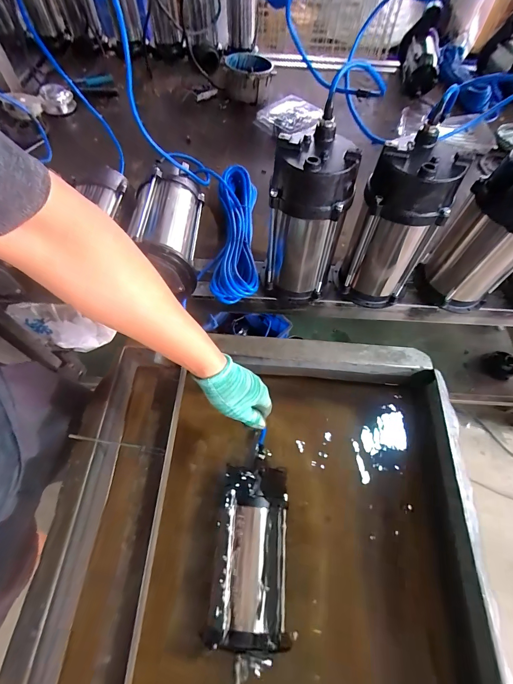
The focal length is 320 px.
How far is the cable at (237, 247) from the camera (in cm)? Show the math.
Endpoints: (234, 166), (233, 303)
Actual size ≈ 29.1 cm
Apparent size = √((234 - 233)² + (303 - 166)²) = 137 px
Distance from the camera = focal length × actual size / apparent size = 320 × 29.1 / 137 = 68.0 cm
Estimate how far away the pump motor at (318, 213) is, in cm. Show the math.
Endpoints: (328, 99), (290, 301)
Actual size ≈ 34.3 cm
Apparent size = √((328 - 290)² + (301 - 99)²) = 206 px
Distance from the camera = focal length × actual size / apparent size = 320 × 34.3 / 206 = 53.3 cm
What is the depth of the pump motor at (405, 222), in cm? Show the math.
Endpoints: (437, 141), (365, 306)
Actual size ≈ 29.8 cm
Apparent size = √((437 - 365)² + (306 - 141)²) = 180 px
Distance from the camera = focal length × actual size / apparent size = 320 × 29.8 / 180 = 53.0 cm
